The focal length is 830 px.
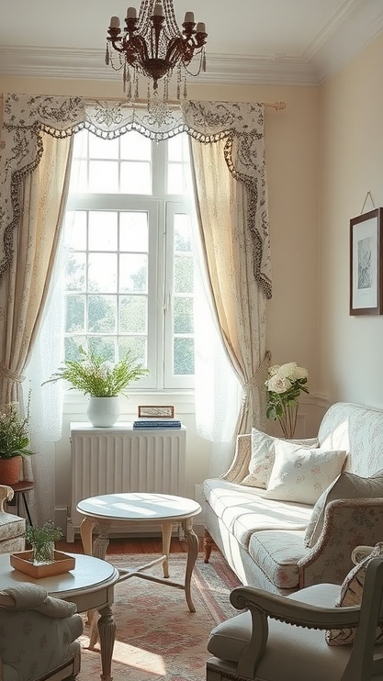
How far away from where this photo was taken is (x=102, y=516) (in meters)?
4.04

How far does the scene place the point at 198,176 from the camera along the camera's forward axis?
585cm

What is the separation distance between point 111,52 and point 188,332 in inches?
78.4

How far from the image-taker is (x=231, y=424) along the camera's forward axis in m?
5.91

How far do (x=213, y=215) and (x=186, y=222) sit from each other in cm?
30

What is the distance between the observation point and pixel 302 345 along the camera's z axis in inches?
240

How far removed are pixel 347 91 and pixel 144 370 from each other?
7.52ft

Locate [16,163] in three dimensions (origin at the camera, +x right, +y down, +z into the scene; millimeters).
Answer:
(-1185, -1199, 5652)

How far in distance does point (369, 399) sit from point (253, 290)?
1300mm

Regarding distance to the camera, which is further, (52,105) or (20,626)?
(52,105)

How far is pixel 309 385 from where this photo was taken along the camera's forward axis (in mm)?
6070

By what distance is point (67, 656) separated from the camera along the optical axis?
8.93ft

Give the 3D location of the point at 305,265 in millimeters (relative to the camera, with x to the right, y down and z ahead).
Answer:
(829, -544, 6098)

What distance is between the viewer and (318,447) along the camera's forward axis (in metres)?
5.08

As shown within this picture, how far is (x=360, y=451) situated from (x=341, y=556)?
47.3 inches

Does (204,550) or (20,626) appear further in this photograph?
(204,550)

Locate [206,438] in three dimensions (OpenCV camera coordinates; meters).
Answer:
(0.10, 0.70, 5.88)

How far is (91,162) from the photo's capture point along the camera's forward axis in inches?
237

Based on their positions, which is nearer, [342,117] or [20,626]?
[20,626]

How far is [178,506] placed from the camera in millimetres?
4365

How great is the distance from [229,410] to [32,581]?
297cm
